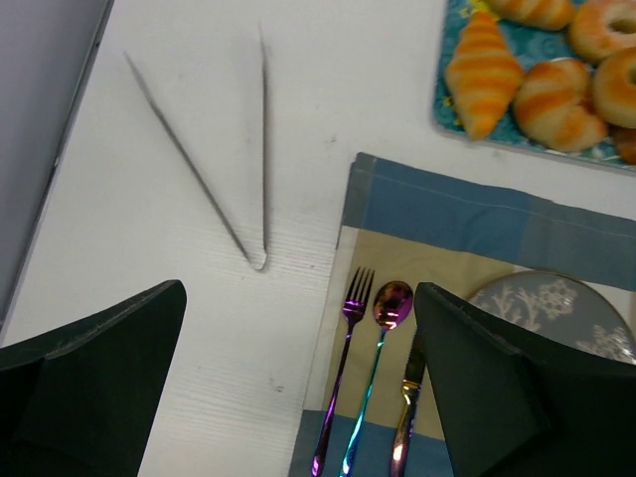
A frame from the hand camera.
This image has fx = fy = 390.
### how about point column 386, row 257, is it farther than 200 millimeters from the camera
yep

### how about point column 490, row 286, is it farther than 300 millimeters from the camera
yep

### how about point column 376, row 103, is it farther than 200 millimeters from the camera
yep

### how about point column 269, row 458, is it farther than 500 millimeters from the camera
nope

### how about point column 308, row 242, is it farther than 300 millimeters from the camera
yep

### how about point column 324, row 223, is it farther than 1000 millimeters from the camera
nope

